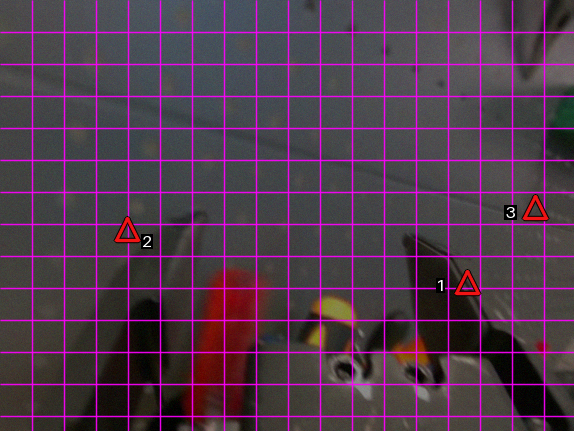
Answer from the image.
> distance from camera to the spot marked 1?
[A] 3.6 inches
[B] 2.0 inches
[A]
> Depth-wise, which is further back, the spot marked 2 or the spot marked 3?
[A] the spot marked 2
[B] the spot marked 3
[B]
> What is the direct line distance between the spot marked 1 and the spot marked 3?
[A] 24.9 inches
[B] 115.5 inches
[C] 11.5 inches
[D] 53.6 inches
[C]
